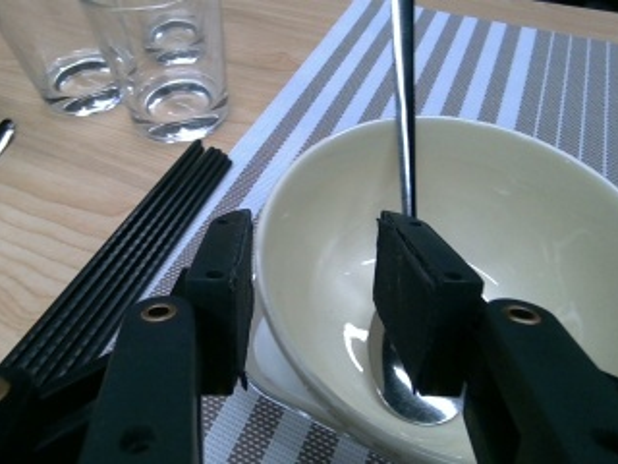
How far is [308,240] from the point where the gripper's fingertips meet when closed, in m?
0.047

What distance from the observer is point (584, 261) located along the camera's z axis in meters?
0.148

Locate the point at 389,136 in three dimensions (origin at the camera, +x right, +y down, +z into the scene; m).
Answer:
(0.030, -0.036, 0.162)

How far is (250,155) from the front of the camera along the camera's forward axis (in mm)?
249

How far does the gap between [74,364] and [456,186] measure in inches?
6.82

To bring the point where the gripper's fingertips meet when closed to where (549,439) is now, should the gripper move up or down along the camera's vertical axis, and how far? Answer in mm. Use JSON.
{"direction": "down", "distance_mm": 18}

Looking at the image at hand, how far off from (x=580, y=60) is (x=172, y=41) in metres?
0.289

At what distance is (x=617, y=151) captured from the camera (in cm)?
25.7

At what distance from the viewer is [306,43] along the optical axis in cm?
32.9

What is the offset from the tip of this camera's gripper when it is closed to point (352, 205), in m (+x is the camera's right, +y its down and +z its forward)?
(0.016, -0.017, 0.059)

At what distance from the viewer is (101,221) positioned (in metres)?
0.217

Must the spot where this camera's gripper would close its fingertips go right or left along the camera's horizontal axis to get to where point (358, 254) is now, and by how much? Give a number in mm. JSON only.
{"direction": "right", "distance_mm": 20}

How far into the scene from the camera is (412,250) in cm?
8.7

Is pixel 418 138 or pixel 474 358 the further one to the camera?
pixel 418 138

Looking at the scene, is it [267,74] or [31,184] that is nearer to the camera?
[31,184]

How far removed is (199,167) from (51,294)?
102 millimetres

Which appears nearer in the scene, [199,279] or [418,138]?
[199,279]

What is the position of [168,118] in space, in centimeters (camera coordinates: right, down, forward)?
(-8.3, -6.7, 24.3)

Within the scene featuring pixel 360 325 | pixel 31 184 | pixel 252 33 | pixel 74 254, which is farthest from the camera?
pixel 252 33

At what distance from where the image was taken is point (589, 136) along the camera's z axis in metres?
0.264

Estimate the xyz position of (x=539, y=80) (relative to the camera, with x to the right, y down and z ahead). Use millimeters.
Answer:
(160, -106, 301)

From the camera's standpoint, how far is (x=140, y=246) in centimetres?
20.6

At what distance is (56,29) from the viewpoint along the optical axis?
227 millimetres

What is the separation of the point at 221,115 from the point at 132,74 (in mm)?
60

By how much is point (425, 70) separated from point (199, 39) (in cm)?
16.9

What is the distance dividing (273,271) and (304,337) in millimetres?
32

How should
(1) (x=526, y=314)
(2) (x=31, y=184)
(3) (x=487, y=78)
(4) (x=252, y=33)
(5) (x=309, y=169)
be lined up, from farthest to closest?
1. (4) (x=252, y=33)
2. (3) (x=487, y=78)
3. (2) (x=31, y=184)
4. (5) (x=309, y=169)
5. (1) (x=526, y=314)
